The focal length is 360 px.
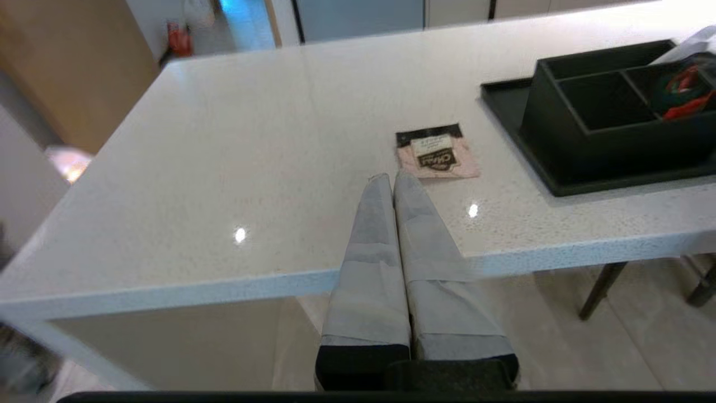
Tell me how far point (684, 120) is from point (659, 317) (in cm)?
115.6

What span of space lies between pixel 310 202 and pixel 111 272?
0.221 meters

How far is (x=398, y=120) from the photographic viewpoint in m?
0.521

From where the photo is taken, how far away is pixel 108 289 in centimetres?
36.5

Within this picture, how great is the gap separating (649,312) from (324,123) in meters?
1.304

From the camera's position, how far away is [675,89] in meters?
0.380

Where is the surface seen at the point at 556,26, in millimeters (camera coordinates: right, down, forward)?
(378, -343, 683)

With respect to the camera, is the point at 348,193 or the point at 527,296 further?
the point at 527,296

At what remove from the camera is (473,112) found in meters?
0.515

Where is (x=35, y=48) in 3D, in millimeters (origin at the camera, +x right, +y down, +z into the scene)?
(-1009, -499, 1141)

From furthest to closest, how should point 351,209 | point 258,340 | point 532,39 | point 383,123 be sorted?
point 258,340 > point 532,39 > point 383,123 > point 351,209

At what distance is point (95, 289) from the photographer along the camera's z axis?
0.367 m

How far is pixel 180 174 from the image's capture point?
48.4 cm

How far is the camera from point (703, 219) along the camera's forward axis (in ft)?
1.149

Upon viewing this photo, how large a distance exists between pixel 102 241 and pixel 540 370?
120.2 cm

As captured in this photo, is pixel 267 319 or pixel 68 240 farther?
pixel 267 319

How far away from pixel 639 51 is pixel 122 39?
75.06 inches

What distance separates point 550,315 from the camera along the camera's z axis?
1.223 metres

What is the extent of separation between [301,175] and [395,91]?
0.737 feet

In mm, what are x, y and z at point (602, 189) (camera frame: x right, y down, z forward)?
(261, -19, 384)

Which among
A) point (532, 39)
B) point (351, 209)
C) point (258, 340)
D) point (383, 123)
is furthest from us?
point (258, 340)

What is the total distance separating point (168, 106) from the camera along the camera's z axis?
0.610 meters
